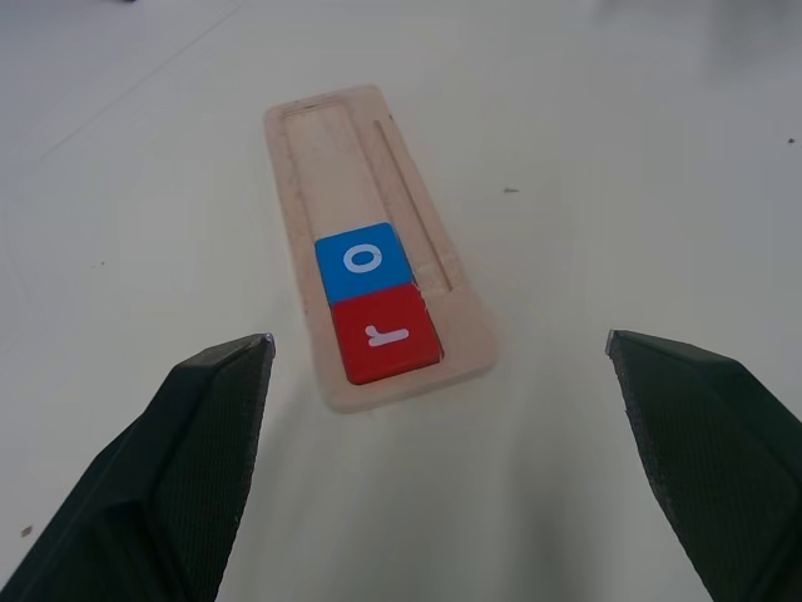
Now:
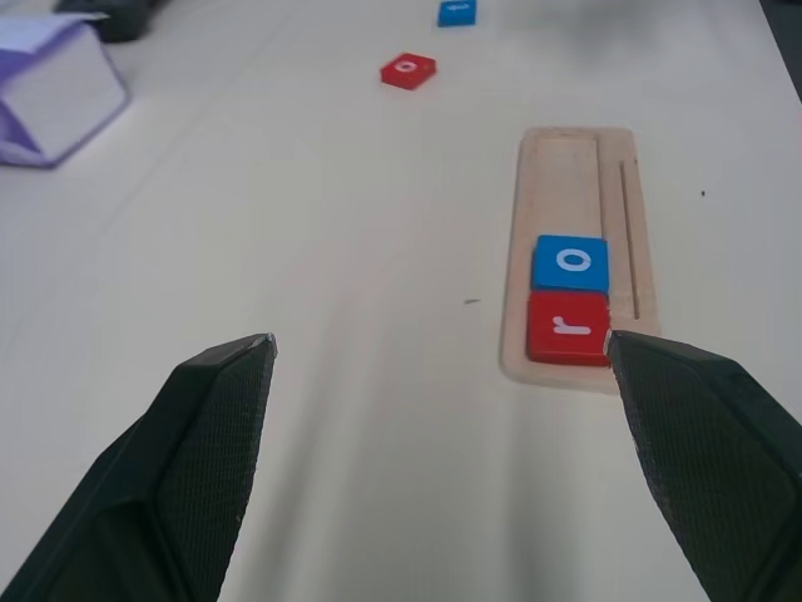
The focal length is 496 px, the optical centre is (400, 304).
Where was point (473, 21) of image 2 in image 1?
out of view
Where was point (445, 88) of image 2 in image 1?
out of view
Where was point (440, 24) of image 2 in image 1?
out of view
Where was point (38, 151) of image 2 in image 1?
out of view
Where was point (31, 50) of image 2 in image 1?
out of view
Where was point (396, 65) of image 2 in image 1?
out of view
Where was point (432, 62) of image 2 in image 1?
out of view
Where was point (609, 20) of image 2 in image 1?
out of view
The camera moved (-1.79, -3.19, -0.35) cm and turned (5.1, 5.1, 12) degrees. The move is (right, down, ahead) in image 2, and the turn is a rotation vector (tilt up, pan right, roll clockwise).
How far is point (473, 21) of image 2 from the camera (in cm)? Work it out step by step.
In image 1: out of view, so can't triangulate
Depth by eye ≈ 36.7 cm
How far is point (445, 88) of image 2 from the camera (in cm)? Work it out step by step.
In image 1: out of view, so can't triangulate
Depth by eye ≈ 31.7 cm
